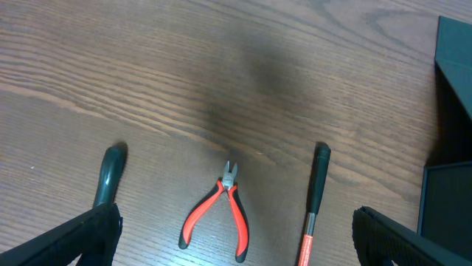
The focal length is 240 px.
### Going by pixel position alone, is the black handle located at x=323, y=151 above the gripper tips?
Yes.

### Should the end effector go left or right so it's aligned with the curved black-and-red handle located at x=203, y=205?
Left.

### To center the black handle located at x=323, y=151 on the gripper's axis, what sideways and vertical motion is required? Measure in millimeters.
105 mm right, 76 mm down.

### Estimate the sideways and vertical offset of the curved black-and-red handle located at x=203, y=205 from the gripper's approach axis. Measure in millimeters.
38 mm left, 119 mm down.

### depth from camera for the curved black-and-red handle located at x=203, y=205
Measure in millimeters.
Around 268 mm.

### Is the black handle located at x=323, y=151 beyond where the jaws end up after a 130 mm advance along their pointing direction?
Yes.

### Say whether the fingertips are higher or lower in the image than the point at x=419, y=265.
Higher.

